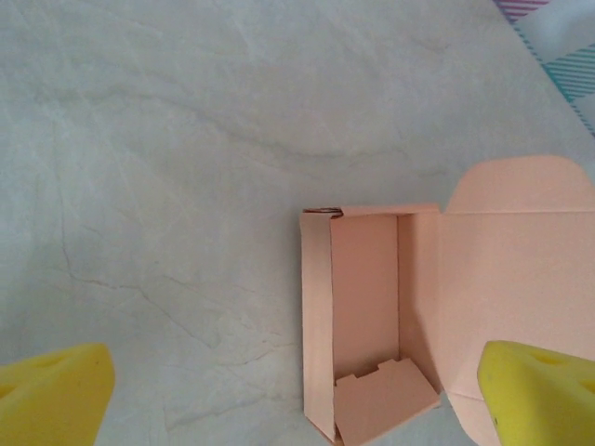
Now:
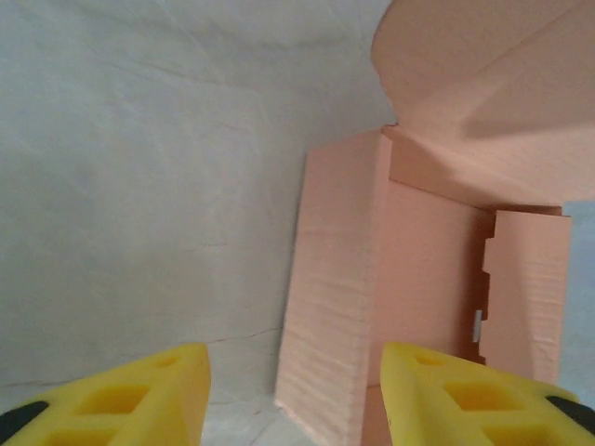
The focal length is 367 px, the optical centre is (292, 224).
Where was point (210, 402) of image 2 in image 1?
[241, 323]
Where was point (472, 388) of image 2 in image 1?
on the gripper
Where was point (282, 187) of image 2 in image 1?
[297, 222]
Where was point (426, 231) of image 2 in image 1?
[382, 271]
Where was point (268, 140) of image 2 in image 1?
[294, 197]
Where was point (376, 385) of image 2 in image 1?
[337, 356]
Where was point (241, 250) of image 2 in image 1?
[271, 248]
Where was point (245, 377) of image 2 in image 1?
[261, 317]
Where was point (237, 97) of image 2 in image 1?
[282, 174]
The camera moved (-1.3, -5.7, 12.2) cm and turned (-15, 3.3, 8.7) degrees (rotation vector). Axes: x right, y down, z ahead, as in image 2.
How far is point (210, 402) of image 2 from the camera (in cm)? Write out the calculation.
In image 1: (241, 323)
Lens distortion: small
Without the rotation = (241, 323) rotated by (15, -3.3, -8.7) degrees = (230, 233)
Disparity in y = 233 - 402 = -169 px
Pixels from centre = 233 - 224 = 9 px
Depth = (focal length * move down - pixels from centre * move ahead) / disparity = (367 * (-5.7) - 9 * 12.2) / (-169) = (-2091.9 - 109.8) / (-169) = -2201.7 / (-169) = 13.0 cm
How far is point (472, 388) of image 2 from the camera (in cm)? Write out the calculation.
In image 1: it moves with the camera, so can't triangulate
Depth by eye ≈ 7.0 cm
